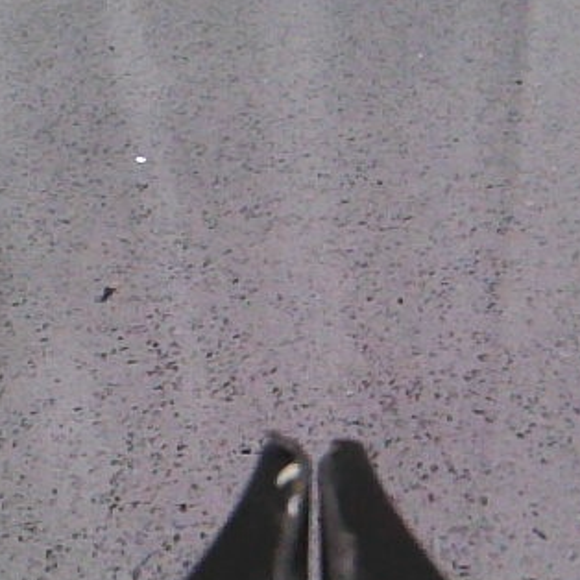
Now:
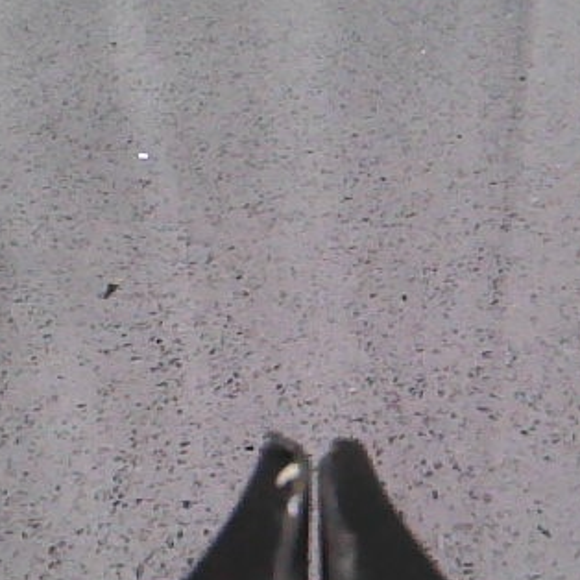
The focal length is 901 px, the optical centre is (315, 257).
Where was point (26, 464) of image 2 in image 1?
[23, 468]
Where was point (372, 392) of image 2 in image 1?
[368, 395]
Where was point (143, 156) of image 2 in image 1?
[140, 159]
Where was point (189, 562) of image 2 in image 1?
[185, 565]
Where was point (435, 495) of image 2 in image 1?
[431, 498]
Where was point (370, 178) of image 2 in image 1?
[367, 181]
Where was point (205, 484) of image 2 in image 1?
[202, 487]
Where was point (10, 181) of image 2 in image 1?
[7, 185]
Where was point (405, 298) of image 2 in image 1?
[401, 301]
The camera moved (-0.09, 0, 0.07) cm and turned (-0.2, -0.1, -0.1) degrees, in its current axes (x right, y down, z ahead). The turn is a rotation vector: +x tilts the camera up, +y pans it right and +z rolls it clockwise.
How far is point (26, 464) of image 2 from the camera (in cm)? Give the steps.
In image 1: (23, 468)
Lens distortion: small
With the camera's turn undone = (23, 468) rotated by (0.2, 0.1, 0.1) degrees = (25, 464)
Shift in x = 25 − 26 = -1 px, too small to triangulate
Depth ≈ 28.0 cm
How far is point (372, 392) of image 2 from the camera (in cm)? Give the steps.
In image 1: (368, 395)
Lens distortion: small
With the camera's turn undone = (368, 395) rotated by (0.2, 0.1, 0.1) degrees = (369, 392)
Shift in x = 369 − 372 = -3 px, too small to triangulate
Depth ≈ 29.7 cm
